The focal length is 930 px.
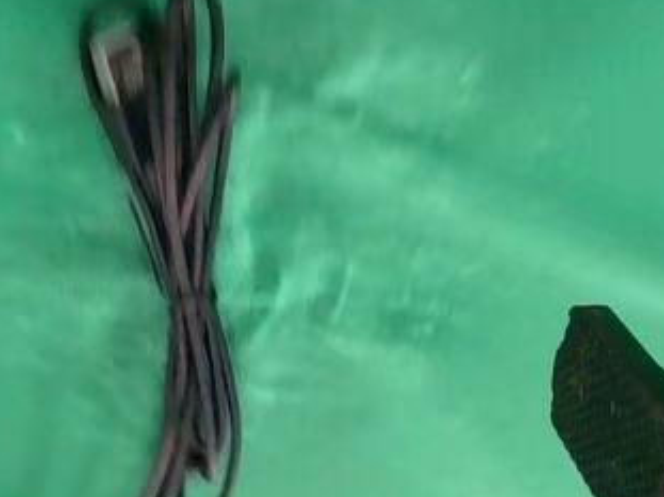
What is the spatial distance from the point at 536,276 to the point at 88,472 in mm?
131

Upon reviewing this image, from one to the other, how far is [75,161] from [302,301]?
6.8cm

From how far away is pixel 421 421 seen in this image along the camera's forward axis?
26.4cm

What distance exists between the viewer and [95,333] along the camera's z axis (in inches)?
9.03

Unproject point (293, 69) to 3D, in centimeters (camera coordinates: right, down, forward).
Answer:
(-1.0, -4.2, 22.0)

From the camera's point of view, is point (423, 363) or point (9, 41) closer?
point (9, 41)

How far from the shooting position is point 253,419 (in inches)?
9.80

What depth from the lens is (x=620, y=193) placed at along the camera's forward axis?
25.6cm

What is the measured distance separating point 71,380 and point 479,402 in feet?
0.372

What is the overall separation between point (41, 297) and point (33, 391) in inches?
1.04

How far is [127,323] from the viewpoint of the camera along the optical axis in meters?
0.231

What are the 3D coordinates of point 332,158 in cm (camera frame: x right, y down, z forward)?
(-0.1, -2.2, 23.0)

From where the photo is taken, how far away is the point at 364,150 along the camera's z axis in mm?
231

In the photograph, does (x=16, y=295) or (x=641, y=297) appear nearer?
(x=16, y=295)

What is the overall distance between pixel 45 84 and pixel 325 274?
0.084 meters

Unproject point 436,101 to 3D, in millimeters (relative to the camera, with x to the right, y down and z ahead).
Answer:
(24, -35, 233)

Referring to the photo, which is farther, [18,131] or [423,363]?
[423,363]

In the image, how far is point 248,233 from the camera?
23.0 centimetres

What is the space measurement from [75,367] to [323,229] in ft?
0.237

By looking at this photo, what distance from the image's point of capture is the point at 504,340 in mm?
263

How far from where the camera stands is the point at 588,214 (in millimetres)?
256
